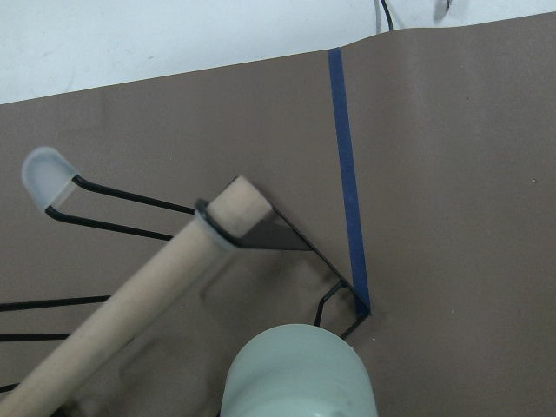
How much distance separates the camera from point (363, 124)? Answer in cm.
29.6 cm
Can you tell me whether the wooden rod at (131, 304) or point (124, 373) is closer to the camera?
the wooden rod at (131, 304)
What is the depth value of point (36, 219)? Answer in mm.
336 mm
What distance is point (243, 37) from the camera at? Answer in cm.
43.3 cm
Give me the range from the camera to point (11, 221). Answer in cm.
34.0 cm
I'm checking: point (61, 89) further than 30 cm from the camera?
yes
